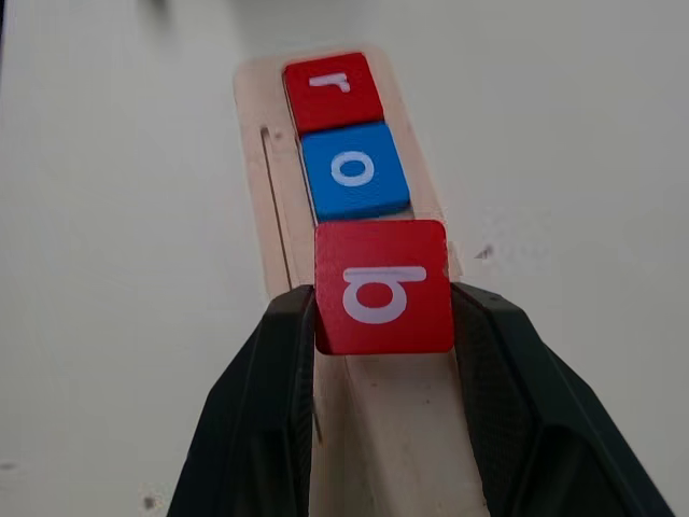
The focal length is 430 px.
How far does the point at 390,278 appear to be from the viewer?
9.9cm

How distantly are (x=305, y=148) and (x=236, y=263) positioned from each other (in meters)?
0.05

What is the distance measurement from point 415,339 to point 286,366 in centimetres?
3.6

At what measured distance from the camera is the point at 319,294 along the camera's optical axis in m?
0.10

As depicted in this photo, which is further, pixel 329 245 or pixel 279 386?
pixel 329 245

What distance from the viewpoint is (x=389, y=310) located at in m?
0.10

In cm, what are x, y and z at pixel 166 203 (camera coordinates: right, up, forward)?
(-6.4, 2.1, 15.7)

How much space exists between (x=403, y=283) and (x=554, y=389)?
0.04m

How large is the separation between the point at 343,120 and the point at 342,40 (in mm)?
51

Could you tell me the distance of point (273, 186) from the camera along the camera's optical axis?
15.4 cm

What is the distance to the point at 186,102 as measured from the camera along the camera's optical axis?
0.561 ft

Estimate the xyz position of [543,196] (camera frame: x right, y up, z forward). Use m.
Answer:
(0.078, 0.024, 0.161)

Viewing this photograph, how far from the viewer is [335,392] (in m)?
0.12

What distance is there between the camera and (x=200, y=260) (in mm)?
149

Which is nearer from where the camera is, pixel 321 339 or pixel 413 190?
pixel 321 339

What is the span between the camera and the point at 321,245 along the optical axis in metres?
0.10

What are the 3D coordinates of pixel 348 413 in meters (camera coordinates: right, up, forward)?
(0.003, -0.044, 0.121)

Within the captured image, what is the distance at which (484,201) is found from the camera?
15.9cm

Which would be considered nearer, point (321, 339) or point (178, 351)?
point (321, 339)

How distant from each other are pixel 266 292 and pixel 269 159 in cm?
5.0

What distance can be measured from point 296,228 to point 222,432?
0.307 ft

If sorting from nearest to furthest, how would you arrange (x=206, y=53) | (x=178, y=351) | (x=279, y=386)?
(x=279, y=386)
(x=178, y=351)
(x=206, y=53)

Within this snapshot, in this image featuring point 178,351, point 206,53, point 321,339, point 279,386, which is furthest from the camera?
point 206,53
